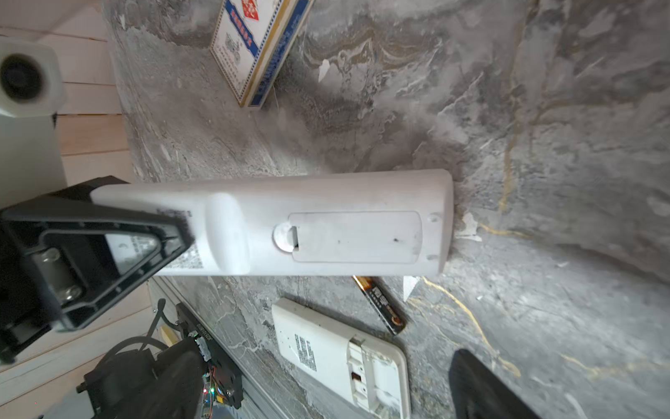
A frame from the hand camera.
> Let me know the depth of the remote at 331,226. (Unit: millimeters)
126 mm
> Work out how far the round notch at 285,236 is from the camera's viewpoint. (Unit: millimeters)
130 mm
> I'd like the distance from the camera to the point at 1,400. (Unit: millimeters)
502 mm
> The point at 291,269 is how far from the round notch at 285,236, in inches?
0.7 in
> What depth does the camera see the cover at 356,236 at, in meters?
0.126 m
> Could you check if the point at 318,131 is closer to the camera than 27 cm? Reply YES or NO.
YES
